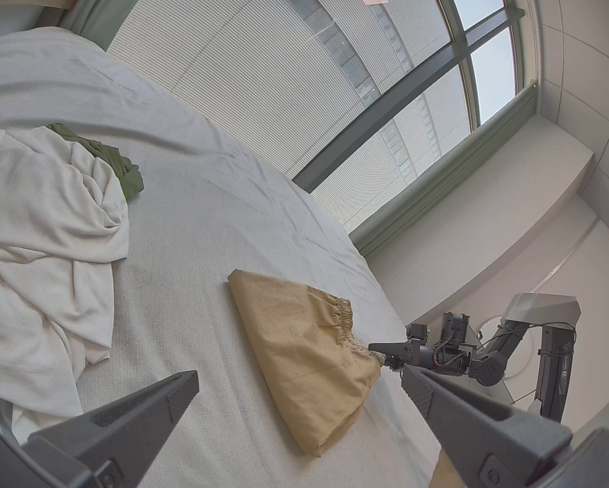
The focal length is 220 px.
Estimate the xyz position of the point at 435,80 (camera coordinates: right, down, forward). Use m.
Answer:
(0.881, -1.119, 1.164)

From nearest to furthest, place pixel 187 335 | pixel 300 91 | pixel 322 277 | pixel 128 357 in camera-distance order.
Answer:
pixel 128 357, pixel 187 335, pixel 322 277, pixel 300 91

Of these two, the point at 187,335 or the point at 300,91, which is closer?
the point at 187,335

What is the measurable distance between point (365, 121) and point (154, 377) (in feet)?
5.20

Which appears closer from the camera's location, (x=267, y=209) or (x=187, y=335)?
(x=187, y=335)

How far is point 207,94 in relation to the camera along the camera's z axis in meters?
0.91

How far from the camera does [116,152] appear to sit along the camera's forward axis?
22.2cm

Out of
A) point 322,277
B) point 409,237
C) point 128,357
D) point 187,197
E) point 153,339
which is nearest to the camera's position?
point 128,357

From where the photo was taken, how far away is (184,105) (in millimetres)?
751

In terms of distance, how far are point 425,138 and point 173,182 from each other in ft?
6.06

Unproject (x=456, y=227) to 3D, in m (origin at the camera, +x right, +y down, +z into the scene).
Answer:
(1.427, -0.179, 1.828)

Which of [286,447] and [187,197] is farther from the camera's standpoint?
[187,197]

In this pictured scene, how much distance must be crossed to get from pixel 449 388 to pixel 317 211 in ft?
3.91

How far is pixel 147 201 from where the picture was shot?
27.4 cm

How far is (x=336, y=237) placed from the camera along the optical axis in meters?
1.17

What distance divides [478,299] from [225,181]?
9.142 feet

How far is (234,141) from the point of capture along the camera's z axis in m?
0.93

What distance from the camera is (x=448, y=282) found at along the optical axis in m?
1.74

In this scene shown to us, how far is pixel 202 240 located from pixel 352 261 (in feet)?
2.74

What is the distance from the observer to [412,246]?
1999mm

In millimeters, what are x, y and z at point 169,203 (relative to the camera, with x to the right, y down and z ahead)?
(-213, -67, 310)

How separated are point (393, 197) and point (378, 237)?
0.39 m

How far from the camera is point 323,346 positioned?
32.4cm
